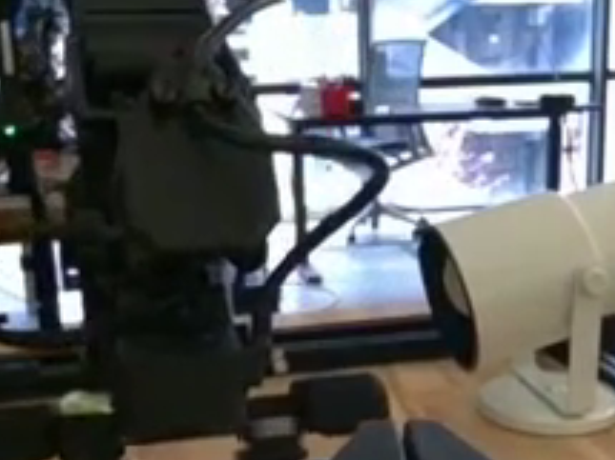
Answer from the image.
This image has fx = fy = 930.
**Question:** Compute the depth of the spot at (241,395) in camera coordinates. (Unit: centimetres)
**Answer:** 36.1 centimetres

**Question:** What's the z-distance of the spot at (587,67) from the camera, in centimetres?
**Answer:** 437.3 centimetres

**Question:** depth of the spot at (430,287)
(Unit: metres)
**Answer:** 0.678 metres

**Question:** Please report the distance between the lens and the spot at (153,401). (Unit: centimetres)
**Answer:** 35.1 centimetres

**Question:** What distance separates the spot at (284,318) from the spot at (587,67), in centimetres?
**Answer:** 383.8 centimetres

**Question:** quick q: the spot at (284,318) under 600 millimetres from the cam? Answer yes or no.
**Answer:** no

